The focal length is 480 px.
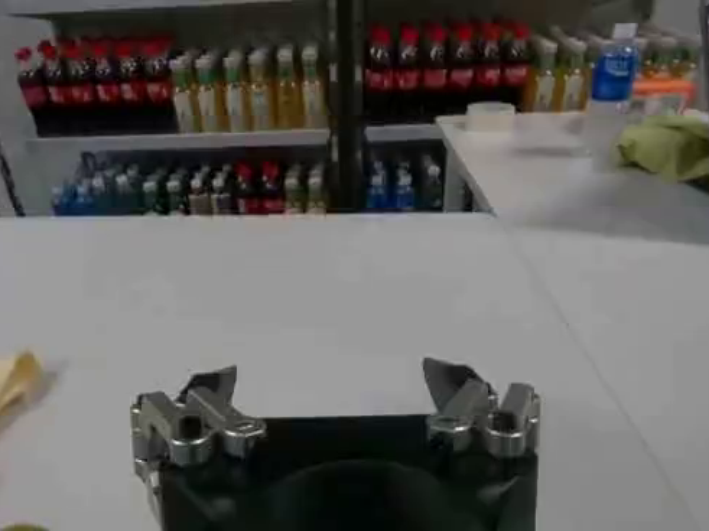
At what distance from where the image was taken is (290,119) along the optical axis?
52.52 inches

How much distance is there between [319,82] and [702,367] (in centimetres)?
113.1

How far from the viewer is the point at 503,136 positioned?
1.009m

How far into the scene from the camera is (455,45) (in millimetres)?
1283

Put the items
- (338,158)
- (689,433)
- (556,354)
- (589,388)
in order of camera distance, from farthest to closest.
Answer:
(338,158)
(556,354)
(589,388)
(689,433)

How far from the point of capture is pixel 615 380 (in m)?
0.370

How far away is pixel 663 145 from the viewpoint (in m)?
0.770

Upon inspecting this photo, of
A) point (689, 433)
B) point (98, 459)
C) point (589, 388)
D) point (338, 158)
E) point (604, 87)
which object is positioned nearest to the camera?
point (98, 459)

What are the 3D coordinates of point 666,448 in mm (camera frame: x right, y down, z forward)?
(199, 117, 316)

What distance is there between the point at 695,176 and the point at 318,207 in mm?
933

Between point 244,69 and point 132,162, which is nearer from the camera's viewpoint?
point 244,69

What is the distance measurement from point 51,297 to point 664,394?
0.550m

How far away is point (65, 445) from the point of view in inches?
12.06

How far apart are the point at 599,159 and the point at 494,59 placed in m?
0.567

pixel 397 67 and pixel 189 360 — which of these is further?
pixel 397 67

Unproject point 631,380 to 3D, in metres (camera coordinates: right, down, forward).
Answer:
(0.207, 0.086, 0.370)

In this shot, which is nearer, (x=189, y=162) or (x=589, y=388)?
(x=589, y=388)

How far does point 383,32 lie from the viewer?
4.177 ft

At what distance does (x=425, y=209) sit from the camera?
4.698 ft

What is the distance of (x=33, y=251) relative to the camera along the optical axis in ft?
1.825

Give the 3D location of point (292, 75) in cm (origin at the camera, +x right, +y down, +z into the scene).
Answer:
(-17.0, -51.3, 129.2)

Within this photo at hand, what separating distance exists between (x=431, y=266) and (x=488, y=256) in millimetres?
71

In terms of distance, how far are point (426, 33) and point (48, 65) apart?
103.3cm
